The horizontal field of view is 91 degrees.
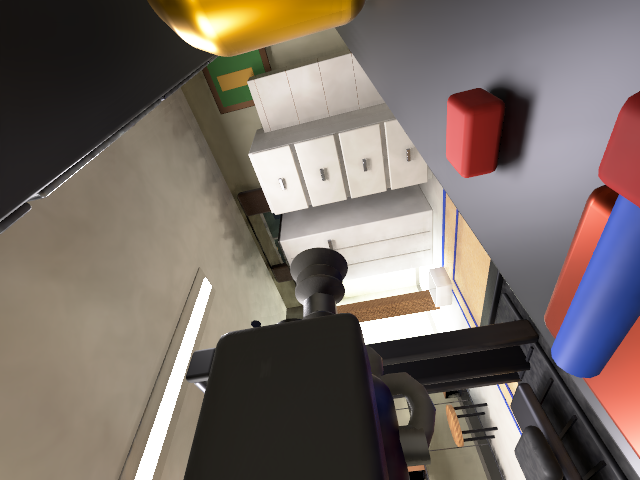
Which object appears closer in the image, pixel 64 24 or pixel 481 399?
pixel 64 24

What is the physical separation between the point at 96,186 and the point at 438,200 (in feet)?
11.94

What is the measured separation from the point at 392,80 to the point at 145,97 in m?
1.04

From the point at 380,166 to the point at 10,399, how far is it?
12.073ft

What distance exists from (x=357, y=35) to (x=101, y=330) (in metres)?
2.43

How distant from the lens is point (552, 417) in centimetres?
205.3

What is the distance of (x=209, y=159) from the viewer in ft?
15.03

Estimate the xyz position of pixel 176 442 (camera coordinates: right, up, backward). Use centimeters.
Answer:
(-124.9, -176.3, -271.6)

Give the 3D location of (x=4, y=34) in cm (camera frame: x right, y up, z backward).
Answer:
(-76.3, 49.7, -75.5)

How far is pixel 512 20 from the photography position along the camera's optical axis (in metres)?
0.27

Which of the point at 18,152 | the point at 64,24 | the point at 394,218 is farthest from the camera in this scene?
the point at 394,218

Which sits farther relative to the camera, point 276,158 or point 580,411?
point 276,158

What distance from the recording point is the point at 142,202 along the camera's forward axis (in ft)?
9.54

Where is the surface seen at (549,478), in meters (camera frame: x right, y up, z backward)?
(1.207, -1.255, -1.641)

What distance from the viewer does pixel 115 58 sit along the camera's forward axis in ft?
3.76

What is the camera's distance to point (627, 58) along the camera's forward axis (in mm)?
175

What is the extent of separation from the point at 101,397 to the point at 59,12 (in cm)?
220.1

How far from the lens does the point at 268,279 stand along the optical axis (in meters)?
6.21

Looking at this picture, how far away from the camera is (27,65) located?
797 mm

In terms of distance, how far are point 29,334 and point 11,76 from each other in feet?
5.28

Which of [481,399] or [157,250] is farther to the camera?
[481,399]

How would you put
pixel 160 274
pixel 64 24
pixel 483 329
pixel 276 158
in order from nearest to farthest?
1. pixel 64 24
2. pixel 483 329
3. pixel 160 274
4. pixel 276 158

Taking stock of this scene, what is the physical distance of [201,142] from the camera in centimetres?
442.8
